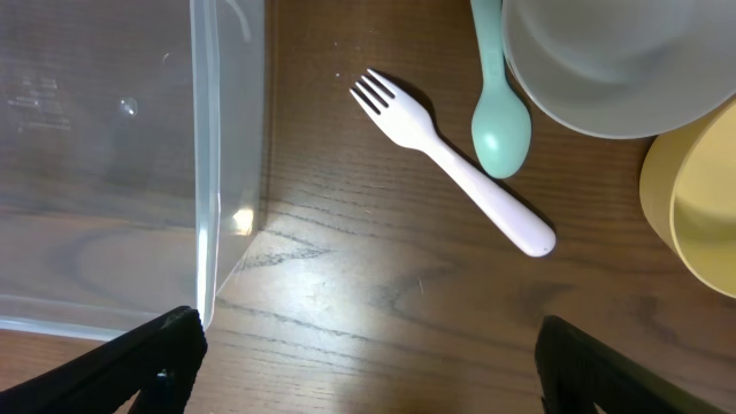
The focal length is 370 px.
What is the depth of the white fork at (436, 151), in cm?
22.8
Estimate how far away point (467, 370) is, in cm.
27.2
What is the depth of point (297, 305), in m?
0.267
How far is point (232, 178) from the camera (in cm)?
24.3
